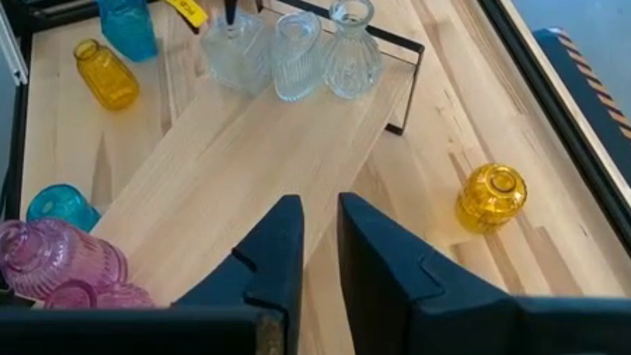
Prompt: If the wrist camera were aimed at the yellow vase near (492, 197), which way should it pan to aim at the small amber vase near (112, 83), left or right?
Response: left

Prompt: In a list sorted by increasing x-coordinate, would an object exactly at the image centre come before or after the yellow vase near (492, 197)?
Response: before

Prompt: If a banner gradually covered the image from the bottom up, which of the yellow vase near (492, 197) or the small amber vase near (112, 83) would be hidden first?
Response: the yellow vase

